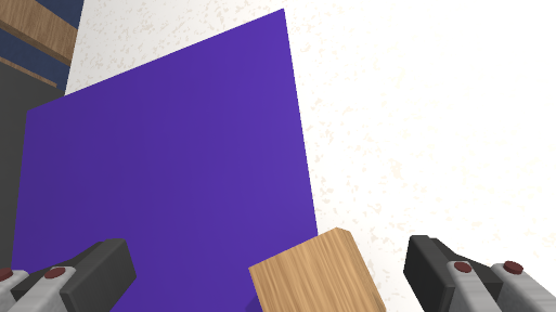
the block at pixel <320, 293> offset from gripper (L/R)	2.0 cm to the right
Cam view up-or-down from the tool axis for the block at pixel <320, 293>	Down
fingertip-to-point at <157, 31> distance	27.7 cm
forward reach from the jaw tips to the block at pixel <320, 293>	1.3 cm
